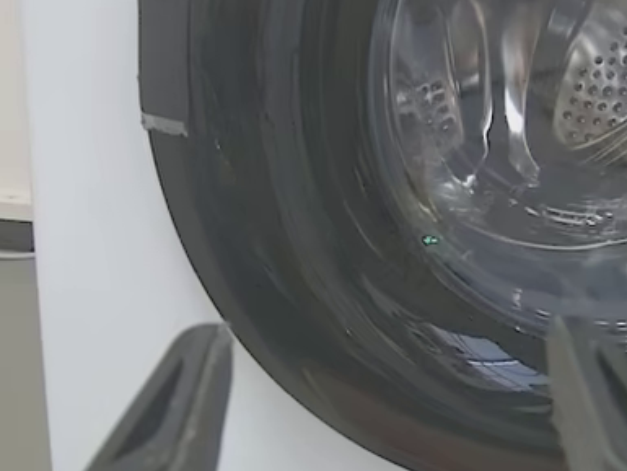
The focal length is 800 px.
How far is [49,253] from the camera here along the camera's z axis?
0.401 metres

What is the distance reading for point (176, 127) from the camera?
33.2cm

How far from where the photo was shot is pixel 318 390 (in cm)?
41.2

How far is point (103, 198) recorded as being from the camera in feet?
1.267

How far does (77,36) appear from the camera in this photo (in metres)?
0.348

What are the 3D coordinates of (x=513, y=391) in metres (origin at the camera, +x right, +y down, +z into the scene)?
(0.109, 0.087, 0.423)

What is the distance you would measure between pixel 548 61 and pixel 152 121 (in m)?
0.192

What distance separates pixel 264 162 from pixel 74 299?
13.4cm

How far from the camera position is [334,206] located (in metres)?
0.375

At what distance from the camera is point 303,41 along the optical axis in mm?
334

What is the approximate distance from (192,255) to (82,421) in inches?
5.77

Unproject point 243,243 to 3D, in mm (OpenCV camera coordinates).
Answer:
(-33, 4, 369)

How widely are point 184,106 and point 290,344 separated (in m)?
0.134

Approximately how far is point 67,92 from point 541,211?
0.243 meters

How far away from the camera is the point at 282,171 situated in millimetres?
359

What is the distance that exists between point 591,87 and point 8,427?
0.637 m

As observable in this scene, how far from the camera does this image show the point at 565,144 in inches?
15.82

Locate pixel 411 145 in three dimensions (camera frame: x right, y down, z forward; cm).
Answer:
(4.7, -4.4, 38.2)
